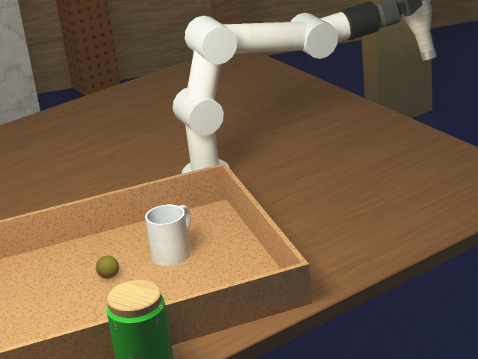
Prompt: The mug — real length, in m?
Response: Approx. 0.11m

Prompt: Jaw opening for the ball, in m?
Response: Approx. 0.04m

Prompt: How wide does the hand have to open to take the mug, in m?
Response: Approx. 0.07m

